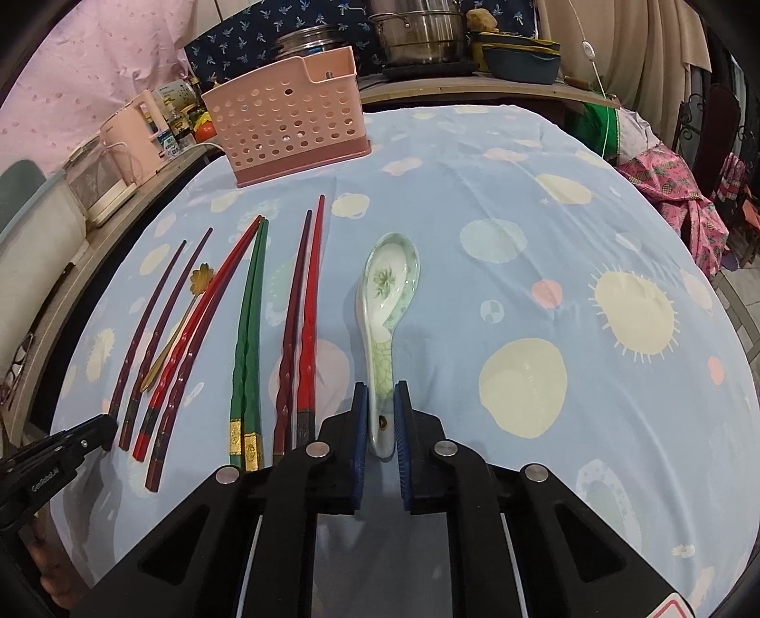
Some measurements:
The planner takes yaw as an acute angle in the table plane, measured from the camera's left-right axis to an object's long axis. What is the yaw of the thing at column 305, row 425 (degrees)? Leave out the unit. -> 89
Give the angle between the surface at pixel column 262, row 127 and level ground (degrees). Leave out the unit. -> 90
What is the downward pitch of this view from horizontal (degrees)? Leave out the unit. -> 50
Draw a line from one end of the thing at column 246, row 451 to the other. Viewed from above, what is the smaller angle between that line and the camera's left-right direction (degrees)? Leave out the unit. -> 79
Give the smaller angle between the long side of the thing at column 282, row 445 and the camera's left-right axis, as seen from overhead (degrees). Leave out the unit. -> 89
